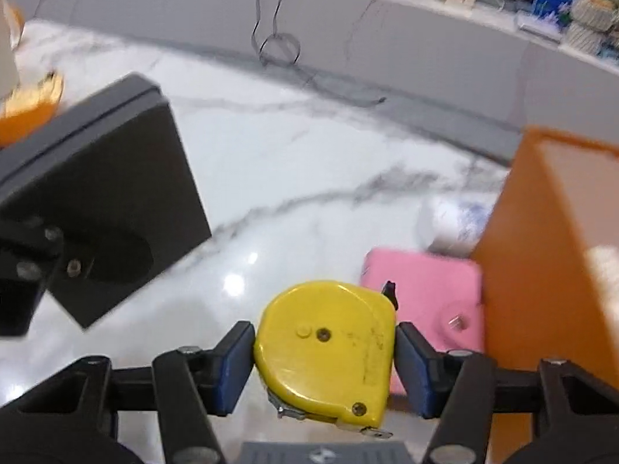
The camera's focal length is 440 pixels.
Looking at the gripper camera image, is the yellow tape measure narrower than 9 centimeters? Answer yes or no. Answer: yes
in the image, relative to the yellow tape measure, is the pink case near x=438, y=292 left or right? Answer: right
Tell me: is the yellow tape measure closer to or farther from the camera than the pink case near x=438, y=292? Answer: closer
